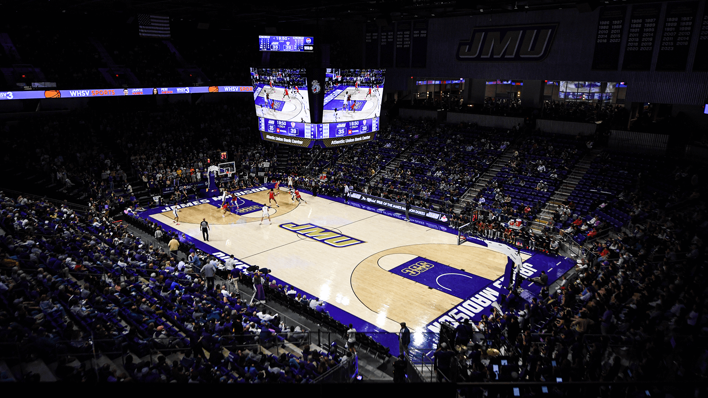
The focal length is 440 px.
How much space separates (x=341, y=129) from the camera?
2175 cm

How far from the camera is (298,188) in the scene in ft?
104

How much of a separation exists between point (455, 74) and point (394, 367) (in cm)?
2726

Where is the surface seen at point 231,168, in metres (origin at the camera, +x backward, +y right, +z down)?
(-31.10, -8.73, -2.15)

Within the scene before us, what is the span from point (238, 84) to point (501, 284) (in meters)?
27.4

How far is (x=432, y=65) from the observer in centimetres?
3421

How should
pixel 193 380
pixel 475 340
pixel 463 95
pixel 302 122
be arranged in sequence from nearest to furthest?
pixel 193 380 → pixel 475 340 → pixel 302 122 → pixel 463 95

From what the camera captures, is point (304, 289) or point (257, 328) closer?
point (257, 328)

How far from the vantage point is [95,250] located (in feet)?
50.1

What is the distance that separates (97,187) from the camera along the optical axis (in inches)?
1009

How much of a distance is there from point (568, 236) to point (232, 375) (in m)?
17.0

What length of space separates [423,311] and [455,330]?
2.75 m

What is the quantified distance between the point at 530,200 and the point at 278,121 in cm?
1434

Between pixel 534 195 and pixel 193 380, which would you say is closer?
pixel 193 380

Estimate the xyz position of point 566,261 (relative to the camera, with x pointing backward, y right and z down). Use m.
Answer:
(-19.59, 9.47, 2.77)

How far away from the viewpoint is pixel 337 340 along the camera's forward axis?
12643mm

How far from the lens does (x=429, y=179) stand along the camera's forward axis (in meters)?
28.4

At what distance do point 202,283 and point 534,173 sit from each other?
19.7 m

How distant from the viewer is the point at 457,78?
1329 inches

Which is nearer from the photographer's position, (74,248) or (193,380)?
(193,380)

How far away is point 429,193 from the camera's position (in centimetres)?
2682

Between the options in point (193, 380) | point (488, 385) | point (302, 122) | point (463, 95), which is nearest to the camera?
point (488, 385)

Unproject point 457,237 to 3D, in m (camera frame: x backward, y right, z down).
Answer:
(-22.72, 5.37, 1.97)
